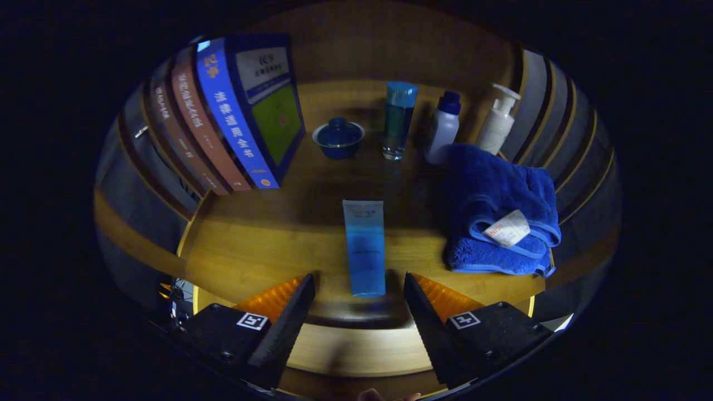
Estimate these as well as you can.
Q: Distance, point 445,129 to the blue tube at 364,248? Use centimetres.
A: Approximately 20.2 cm.
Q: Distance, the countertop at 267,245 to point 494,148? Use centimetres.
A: Approximately 36.5 cm.
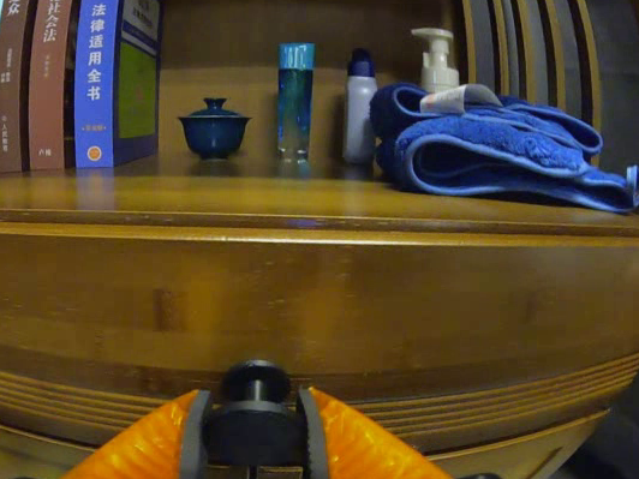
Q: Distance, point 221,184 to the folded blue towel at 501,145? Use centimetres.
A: Approximately 16.5 cm.
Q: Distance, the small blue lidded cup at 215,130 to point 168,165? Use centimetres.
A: Approximately 6.6 cm.
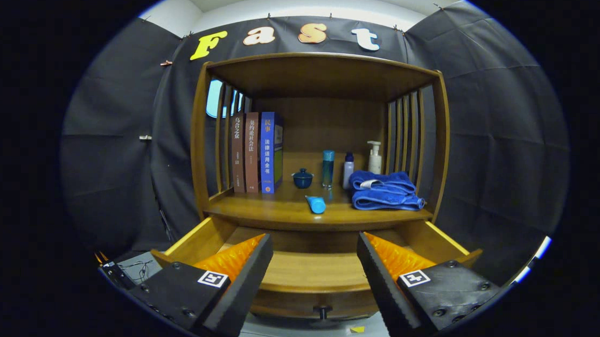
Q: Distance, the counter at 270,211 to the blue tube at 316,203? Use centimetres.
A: Approximately 10.7 cm.
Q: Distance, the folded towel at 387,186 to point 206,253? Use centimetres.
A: Approximately 45.2 cm.
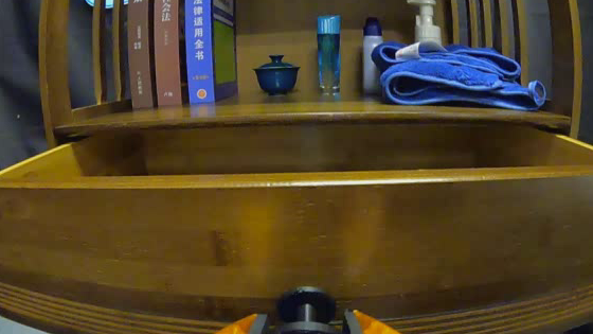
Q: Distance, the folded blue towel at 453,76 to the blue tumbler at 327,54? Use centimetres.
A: Approximately 24.4 cm.
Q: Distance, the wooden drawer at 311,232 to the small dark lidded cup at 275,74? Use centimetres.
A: Approximately 40.3 cm.
